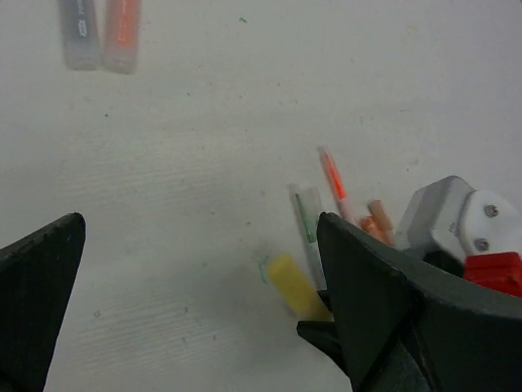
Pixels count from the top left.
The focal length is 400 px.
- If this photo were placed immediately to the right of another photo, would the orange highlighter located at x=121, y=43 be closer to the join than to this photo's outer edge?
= yes
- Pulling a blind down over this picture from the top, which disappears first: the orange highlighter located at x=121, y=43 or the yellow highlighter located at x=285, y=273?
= the orange highlighter
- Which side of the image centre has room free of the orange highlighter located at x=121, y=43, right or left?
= right
